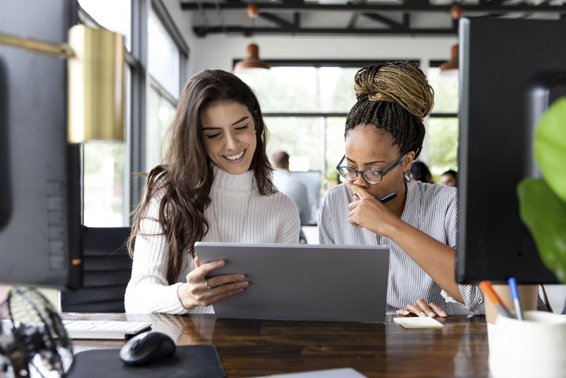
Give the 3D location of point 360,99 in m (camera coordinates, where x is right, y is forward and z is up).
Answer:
(0.27, 1.78, 0.31)

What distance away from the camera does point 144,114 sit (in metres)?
4.96

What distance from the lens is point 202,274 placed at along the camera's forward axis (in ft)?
3.61

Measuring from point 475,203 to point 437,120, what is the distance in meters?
7.63

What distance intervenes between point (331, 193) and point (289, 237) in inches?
8.6

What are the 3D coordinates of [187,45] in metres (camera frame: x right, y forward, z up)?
(-1.36, 7.25, 2.04)

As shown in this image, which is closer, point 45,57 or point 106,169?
point 45,57

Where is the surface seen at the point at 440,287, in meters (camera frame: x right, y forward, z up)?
(0.48, 1.57, -0.30)

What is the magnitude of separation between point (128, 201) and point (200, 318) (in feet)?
12.3

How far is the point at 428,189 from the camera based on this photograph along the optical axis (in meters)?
1.73

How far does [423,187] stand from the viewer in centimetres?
175

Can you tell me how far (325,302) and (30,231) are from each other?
666mm

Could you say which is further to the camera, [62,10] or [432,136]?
[432,136]

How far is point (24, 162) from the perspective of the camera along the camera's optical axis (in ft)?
2.09

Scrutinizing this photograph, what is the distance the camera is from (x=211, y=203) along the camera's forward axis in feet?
5.78

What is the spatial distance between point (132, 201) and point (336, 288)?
13.2 feet

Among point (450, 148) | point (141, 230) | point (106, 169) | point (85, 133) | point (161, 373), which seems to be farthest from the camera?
point (450, 148)

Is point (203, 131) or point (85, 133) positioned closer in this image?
point (85, 133)

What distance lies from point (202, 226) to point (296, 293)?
616 millimetres

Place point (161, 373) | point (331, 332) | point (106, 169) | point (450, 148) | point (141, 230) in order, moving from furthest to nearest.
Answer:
point (450, 148) > point (106, 169) > point (141, 230) > point (331, 332) > point (161, 373)

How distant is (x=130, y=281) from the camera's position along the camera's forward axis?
1512 mm

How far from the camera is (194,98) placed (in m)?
1.69

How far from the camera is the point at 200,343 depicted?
0.99 m
